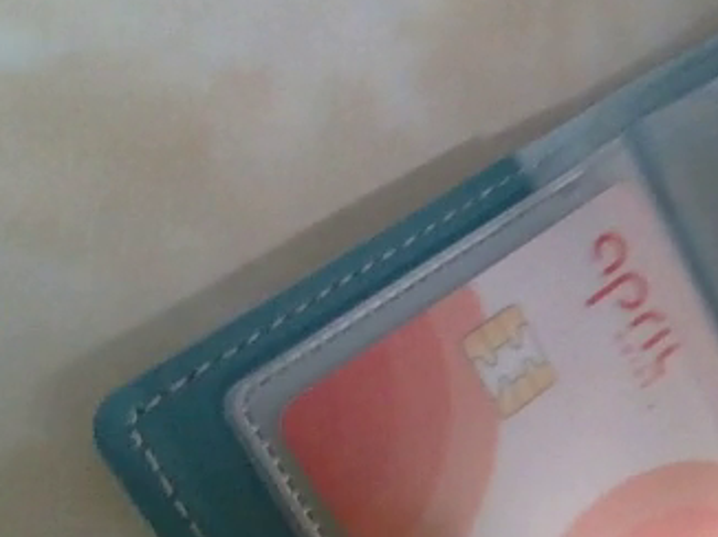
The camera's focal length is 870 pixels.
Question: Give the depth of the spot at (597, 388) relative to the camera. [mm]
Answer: 104 mm

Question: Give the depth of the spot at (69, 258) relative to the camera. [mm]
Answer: 96 mm

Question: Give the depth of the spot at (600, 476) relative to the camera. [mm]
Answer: 103 mm

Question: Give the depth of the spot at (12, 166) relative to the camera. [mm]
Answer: 95 mm

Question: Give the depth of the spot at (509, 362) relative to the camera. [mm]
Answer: 101 mm

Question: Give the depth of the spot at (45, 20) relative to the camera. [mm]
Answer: 97 mm

